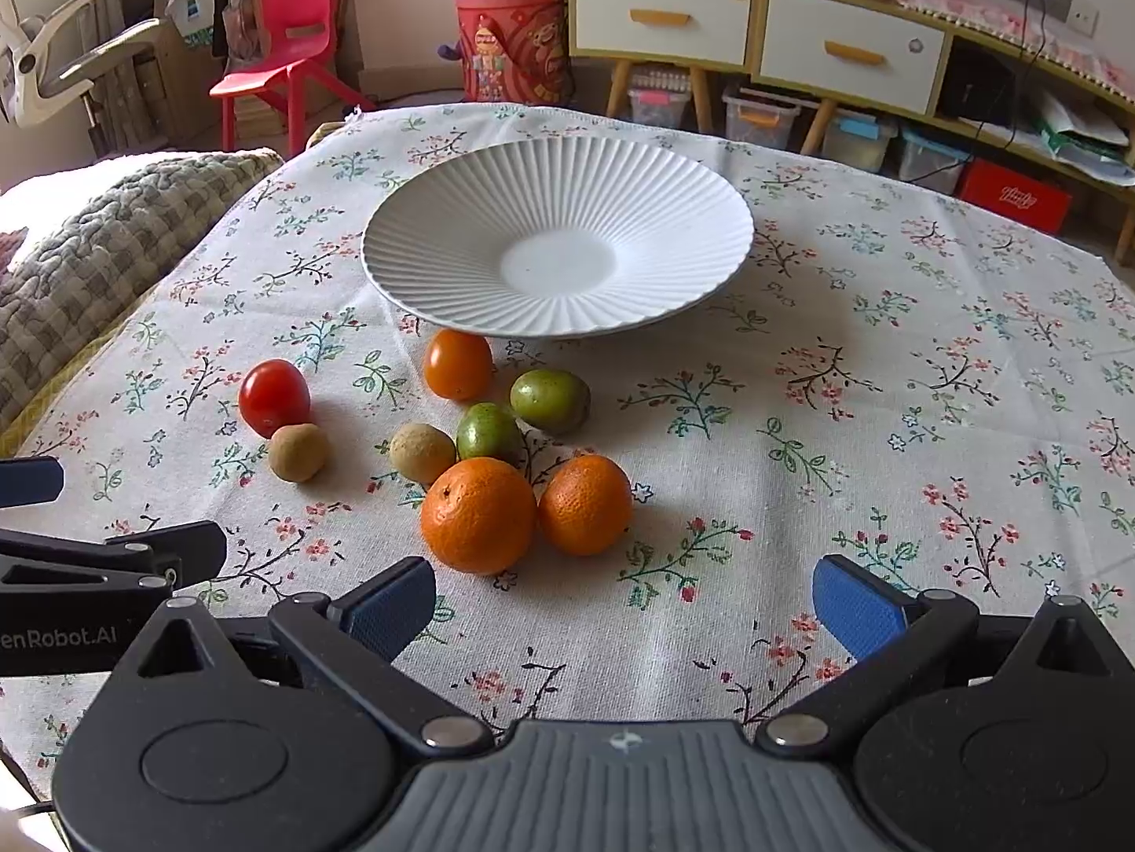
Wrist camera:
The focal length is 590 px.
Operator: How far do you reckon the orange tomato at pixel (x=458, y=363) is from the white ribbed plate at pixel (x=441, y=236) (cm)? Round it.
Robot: I'd say 11 cm.
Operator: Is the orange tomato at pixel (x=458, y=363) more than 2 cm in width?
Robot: yes
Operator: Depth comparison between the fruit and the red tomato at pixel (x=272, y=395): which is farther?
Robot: The red tomato, I'd say.
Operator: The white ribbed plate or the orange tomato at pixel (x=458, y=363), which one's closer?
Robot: The orange tomato is the nearer one.
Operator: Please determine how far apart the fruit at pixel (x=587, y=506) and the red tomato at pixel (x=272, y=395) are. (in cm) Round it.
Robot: My estimate is 15 cm.
